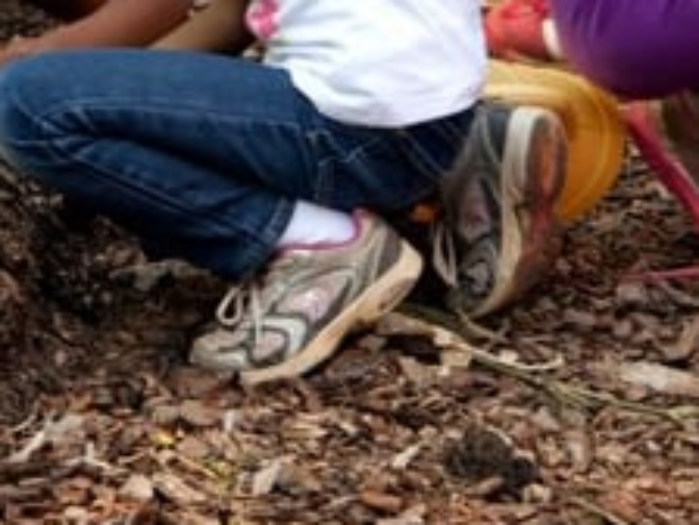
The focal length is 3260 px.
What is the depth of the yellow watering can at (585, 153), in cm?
364.8
